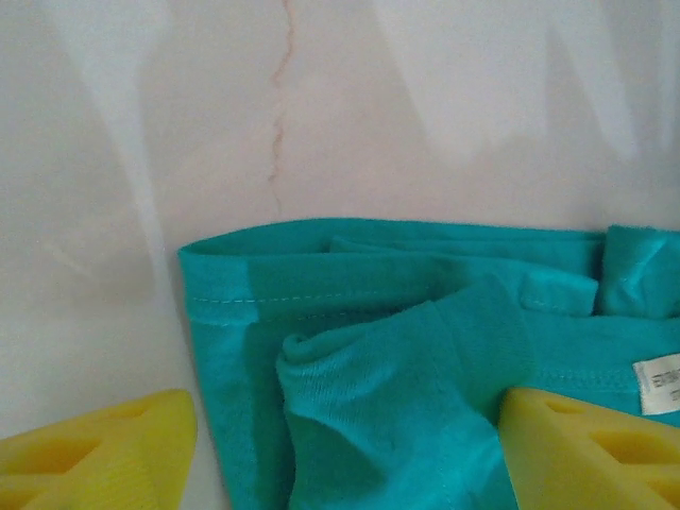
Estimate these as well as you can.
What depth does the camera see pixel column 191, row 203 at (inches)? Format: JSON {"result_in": 4.2}
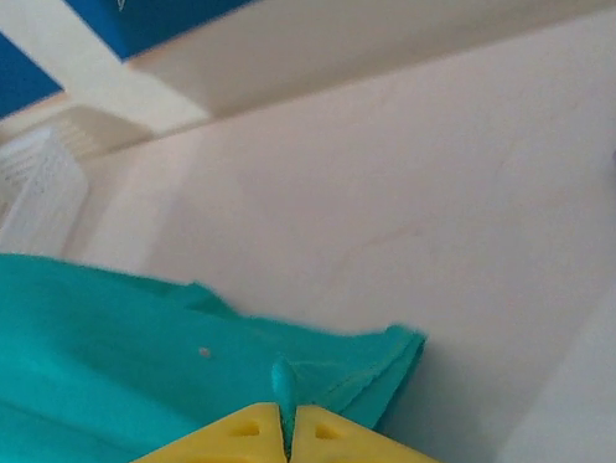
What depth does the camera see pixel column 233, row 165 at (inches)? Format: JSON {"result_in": 24.5}
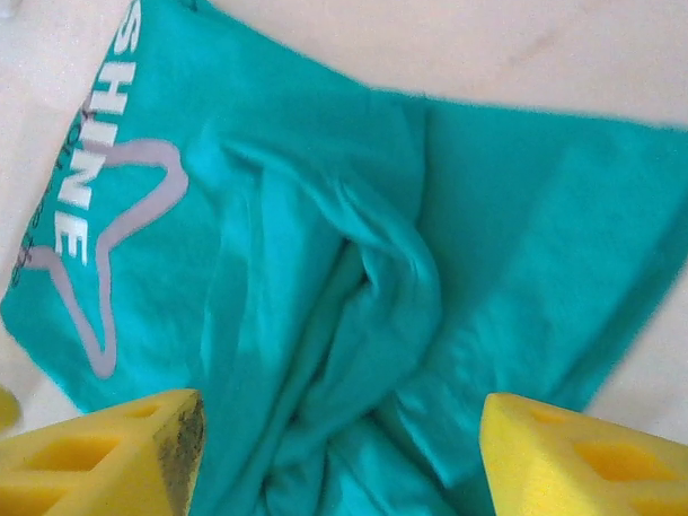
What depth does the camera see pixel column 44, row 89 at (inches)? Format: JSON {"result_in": 13.1}
